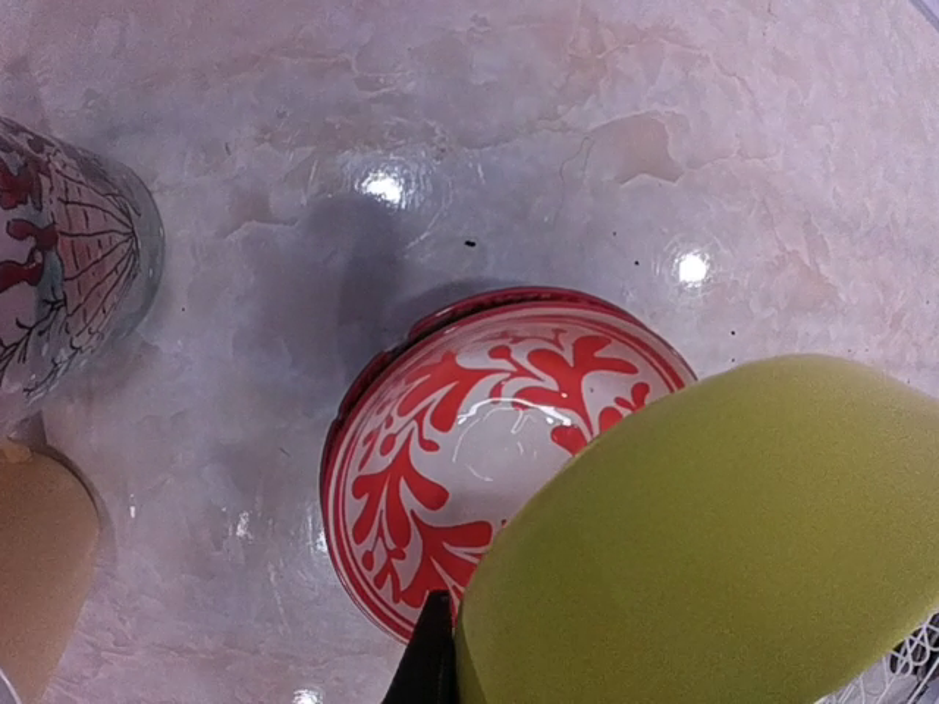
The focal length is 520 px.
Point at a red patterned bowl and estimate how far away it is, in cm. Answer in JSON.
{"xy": [461, 418], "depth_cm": 17.3}
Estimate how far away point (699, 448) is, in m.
0.068
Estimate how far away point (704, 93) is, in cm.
18.5
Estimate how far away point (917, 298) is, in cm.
24.2
